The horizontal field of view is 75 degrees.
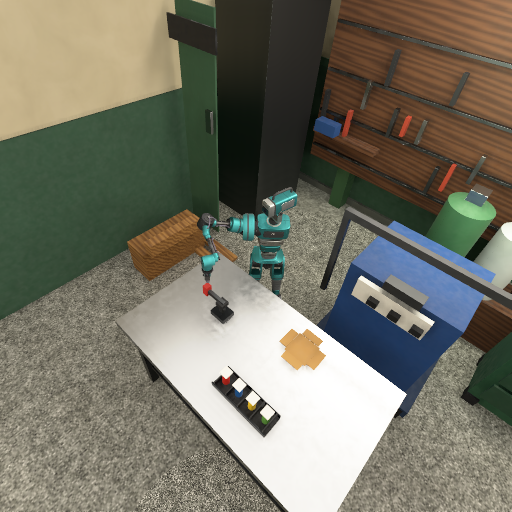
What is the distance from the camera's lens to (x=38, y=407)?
2559 mm

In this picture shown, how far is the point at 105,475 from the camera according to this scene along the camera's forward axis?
229.2 cm

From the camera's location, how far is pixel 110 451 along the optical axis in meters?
2.39

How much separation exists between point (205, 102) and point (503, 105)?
2.39 meters

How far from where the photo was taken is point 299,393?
1.91 meters

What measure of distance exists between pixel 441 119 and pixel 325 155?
1.29m

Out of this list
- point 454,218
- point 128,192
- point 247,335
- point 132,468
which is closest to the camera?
point 247,335

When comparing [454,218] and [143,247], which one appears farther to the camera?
[143,247]

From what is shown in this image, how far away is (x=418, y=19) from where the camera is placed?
267.7 centimetres

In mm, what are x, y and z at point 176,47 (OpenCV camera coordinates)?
(-693, -1818, 2926)

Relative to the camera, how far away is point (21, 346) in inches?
113.54

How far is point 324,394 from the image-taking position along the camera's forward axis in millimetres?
1918

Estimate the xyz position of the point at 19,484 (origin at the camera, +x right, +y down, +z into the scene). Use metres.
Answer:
(-1.569, 1.516, 2.226)

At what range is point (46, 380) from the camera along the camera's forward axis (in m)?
2.70

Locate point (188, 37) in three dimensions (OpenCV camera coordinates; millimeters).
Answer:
(-520, -1683, 2585)

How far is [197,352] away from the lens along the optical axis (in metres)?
2.04

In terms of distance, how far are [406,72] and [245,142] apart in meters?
1.60

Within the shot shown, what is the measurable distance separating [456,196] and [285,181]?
6.791 feet

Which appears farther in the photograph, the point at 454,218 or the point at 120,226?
the point at 120,226

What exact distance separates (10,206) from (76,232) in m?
0.62

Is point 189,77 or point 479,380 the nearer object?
point 479,380

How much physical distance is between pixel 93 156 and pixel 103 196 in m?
0.41

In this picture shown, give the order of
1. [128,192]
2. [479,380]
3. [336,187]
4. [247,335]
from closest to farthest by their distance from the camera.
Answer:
[247,335] < [479,380] < [128,192] < [336,187]
